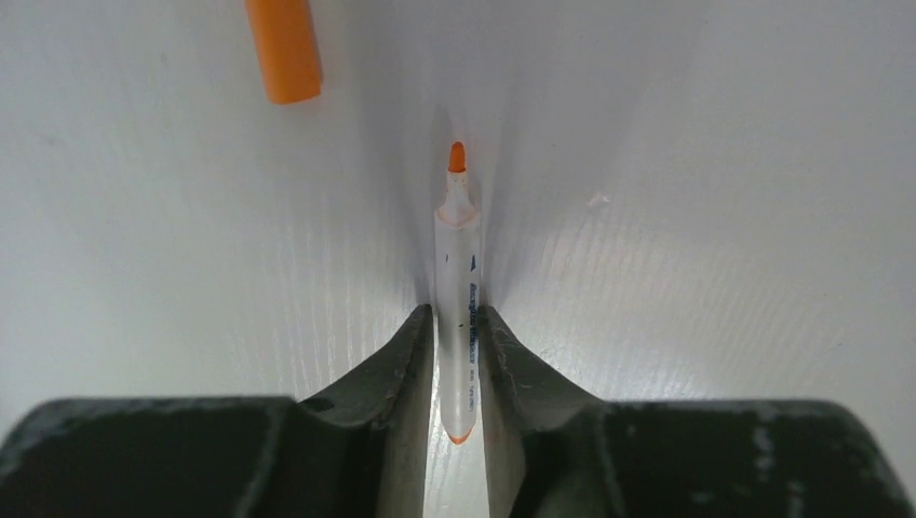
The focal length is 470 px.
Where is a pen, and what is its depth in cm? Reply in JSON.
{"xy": [456, 216], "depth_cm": 12.2}
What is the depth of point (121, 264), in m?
0.140
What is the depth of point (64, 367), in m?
0.168
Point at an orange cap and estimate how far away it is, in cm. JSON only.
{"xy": [284, 67], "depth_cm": 10.0}
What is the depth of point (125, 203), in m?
0.128
